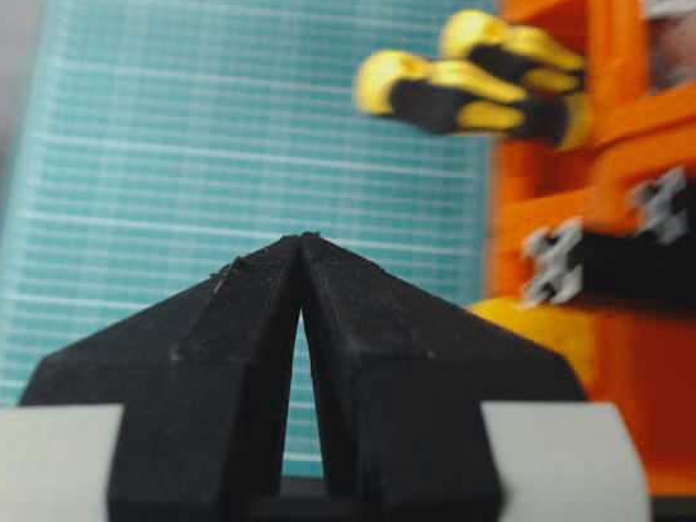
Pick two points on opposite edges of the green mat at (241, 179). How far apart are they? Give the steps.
Real span ≈ 28.5 cm
Edges: (9, 173), (485, 186)
Span in the image = √((485 − 9)² + (186 − 173)²) = 476 px
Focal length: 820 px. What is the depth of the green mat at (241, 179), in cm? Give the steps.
Depth = focal length × real span / span in the image = 820 × 28.5 / 476 = 49.1 cm
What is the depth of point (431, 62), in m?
0.31
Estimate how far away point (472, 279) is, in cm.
48.9
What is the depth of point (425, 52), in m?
0.51
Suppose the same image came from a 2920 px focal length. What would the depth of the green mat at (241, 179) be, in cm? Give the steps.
Depth = focal length × real span / span in the image = 2920 × 28.5 / 476 = 174.8 cm
